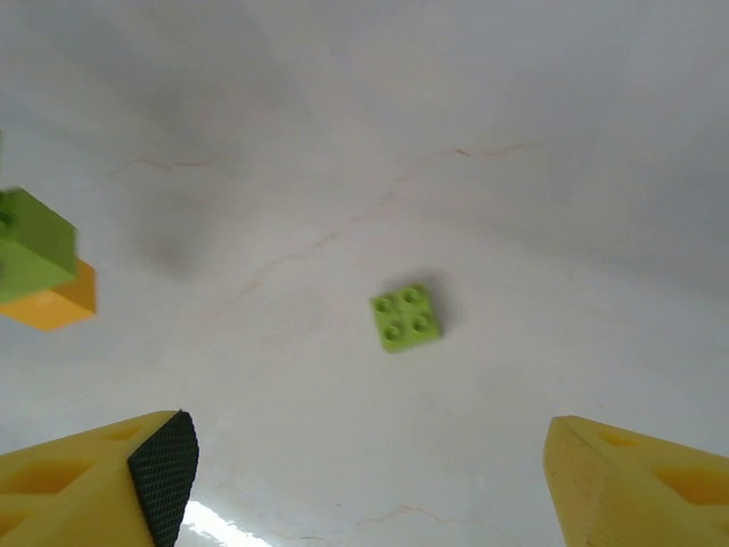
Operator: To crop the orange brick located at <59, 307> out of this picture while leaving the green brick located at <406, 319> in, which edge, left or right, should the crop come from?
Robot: left
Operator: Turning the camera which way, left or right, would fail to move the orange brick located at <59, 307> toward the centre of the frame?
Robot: right
